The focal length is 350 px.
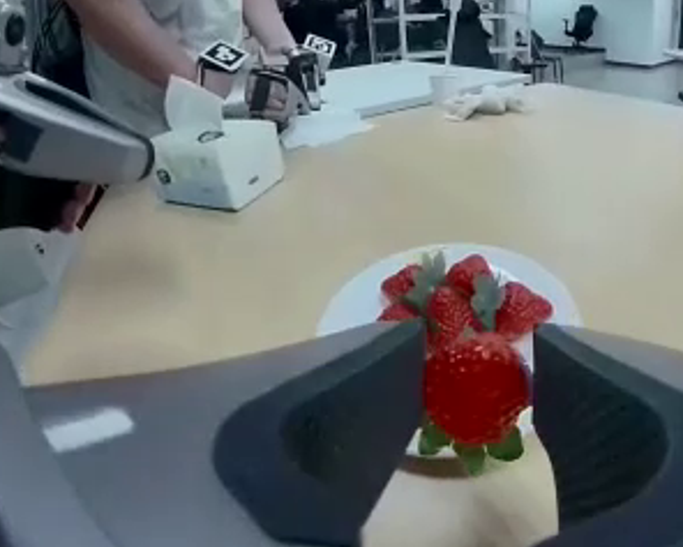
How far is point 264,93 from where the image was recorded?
533 mm

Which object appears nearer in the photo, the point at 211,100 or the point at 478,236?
the point at 478,236

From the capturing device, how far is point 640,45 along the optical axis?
289.7 cm

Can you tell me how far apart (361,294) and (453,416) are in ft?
0.460

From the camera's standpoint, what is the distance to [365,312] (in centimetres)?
22.7

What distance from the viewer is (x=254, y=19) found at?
0.667 m

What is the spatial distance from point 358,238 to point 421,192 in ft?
0.306

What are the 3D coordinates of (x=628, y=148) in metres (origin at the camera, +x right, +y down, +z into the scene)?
(0.364, -0.143, 0.326)

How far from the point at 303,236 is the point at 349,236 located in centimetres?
4.4

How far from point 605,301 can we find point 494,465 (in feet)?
0.406

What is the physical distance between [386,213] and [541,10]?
19.169 feet

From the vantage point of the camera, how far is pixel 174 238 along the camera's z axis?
0.375 metres

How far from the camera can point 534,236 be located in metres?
0.253

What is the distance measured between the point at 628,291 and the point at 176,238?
0.403 m

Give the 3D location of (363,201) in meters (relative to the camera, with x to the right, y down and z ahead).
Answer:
(0.020, -0.072, 0.362)

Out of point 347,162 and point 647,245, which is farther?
point 347,162

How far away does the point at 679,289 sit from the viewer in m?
0.164

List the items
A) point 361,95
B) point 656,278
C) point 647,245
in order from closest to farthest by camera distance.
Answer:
point 656,278 < point 647,245 < point 361,95

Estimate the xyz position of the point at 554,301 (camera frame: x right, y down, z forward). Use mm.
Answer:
(121, 23, 185)

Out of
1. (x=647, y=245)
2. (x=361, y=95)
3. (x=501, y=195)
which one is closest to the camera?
(x=647, y=245)

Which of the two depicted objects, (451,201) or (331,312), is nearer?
(331,312)

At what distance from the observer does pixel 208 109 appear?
35.4cm

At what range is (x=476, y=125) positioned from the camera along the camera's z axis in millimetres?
501
